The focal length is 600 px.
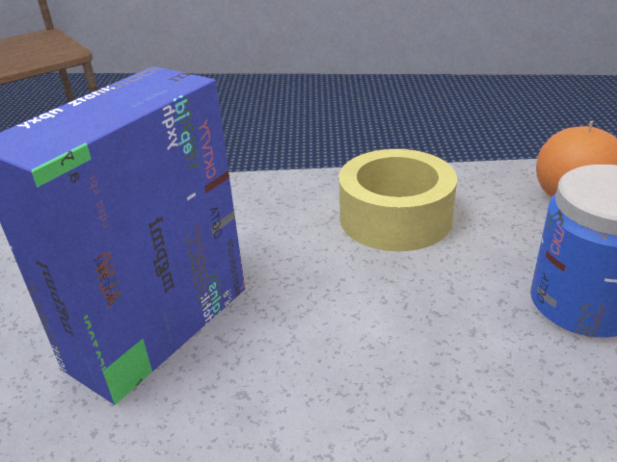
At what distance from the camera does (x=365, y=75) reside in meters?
2.862

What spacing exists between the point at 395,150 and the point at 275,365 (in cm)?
26.9

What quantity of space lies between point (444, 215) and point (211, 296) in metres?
0.222

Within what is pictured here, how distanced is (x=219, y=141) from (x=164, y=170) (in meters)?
0.054

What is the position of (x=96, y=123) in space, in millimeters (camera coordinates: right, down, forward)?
(-126, -64, 351)

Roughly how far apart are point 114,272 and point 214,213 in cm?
9.5

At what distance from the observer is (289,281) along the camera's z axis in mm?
516

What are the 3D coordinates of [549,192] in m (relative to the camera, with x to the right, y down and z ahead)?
(0.231, -0.037, 0.579)

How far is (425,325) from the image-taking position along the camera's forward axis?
0.465 meters

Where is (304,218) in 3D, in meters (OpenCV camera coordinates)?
(-0.005, -0.012, 0.595)

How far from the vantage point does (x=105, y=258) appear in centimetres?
36.6

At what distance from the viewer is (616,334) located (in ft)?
1.436

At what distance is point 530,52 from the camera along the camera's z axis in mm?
2704

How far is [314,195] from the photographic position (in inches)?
24.83

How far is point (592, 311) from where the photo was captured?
0.428m

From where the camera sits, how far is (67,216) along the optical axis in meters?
0.332
